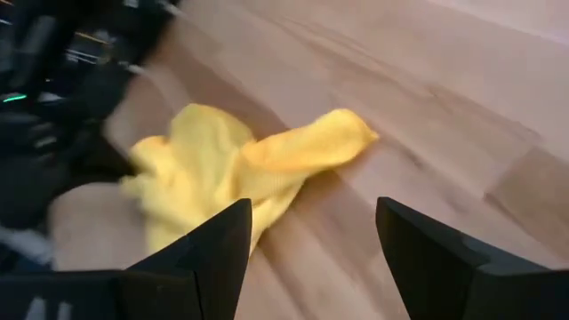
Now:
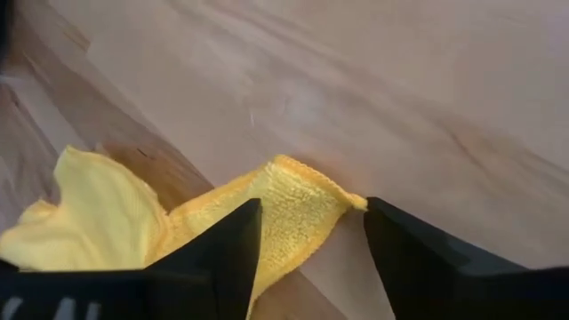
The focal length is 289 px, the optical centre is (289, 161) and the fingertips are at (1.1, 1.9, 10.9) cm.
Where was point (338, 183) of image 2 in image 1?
[366, 124]
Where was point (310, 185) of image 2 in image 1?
[351, 123]
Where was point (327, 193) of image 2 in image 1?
[359, 128]
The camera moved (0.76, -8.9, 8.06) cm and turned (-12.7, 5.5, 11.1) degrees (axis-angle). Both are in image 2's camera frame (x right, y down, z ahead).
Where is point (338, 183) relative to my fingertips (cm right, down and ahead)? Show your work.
Match in image 1: (366, 124)
Lens distortion: small
Corrected for the turn = (366, 124) rotated by (12.7, -5.5, -11.1) degrees = (326, 45)
Disparity in y = 45 - 183 = -138 px
Pixels from centre = 45 - 161 = -116 px
Depth = (focal length * move down - pixels from centre * move ahead) / disparity = (289 * (-8.9) - (-116) * 8.06) / (-138) = (-2572.1 - (-934.96)) / (-138) = -1637.14 / (-138) = 11.9 cm
Right of the camera = (x - centre x) * depth / focal length = (338 - 289) * 11.9 / 289 = 2.0 cm
Down from the camera = (y - centre y) * depth / focal length = (183 - 161) * 11.9 / 289 = 0.9 cm
Offset = (right, down, depth) - fingertips = (2.0, 0.9, 11.9) - (1.1, 1.9, 10.9) = (0.9, -1.0, 1.0) cm
Would the fingertips close on that exact spot? maybe
